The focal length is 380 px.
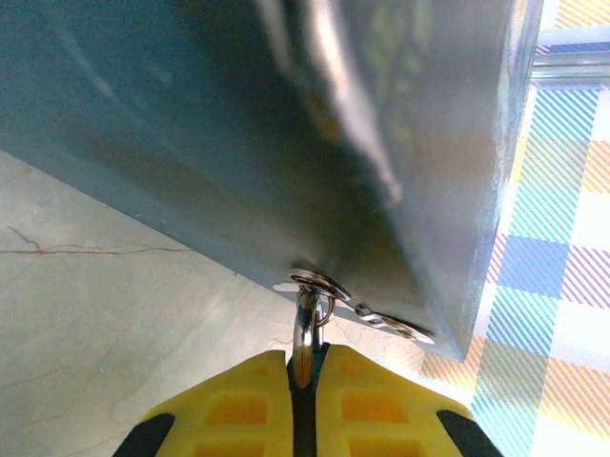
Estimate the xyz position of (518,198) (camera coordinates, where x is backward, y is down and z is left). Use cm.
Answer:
(-62.6, -5.3, -36.8)

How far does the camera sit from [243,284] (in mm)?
137

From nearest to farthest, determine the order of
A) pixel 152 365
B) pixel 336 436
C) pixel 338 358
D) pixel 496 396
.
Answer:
pixel 336 436
pixel 338 358
pixel 152 365
pixel 496 396

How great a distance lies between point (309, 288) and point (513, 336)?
61.4 centimetres

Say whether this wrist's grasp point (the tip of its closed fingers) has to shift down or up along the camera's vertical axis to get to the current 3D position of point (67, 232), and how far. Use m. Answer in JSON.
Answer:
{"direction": "up", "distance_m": 0.035}

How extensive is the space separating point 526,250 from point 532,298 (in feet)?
0.250

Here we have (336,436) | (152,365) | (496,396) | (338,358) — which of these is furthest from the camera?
(496,396)

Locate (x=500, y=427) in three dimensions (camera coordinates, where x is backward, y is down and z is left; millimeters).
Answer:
(-561, 300, -305)

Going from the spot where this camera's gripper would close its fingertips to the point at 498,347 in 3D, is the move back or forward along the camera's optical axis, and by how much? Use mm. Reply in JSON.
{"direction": "forward", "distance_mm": 495}

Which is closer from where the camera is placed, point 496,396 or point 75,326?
point 75,326

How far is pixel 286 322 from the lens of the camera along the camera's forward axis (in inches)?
6.70

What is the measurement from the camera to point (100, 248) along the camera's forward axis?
3.40 inches

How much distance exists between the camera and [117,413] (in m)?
0.099

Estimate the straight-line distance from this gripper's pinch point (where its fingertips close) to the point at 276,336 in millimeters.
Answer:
74

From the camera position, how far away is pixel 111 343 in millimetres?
93

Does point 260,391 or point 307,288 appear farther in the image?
point 307,288

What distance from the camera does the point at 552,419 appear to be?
21.14 inches

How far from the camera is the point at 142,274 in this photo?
98 millimetres

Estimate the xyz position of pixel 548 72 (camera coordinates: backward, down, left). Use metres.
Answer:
(-0.623, -0.265, -0.419)

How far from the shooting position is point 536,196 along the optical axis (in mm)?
614

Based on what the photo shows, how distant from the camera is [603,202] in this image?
57.2 centimetres

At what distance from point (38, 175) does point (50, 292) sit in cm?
2.5

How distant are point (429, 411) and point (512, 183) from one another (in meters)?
0.677

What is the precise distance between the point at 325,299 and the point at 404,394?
0.099ft

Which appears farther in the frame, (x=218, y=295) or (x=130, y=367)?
(x=218, y=295)

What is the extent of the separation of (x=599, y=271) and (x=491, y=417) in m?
0.274

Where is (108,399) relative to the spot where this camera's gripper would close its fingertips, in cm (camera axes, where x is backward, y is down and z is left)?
(-0.3, 0.9, 5.0)
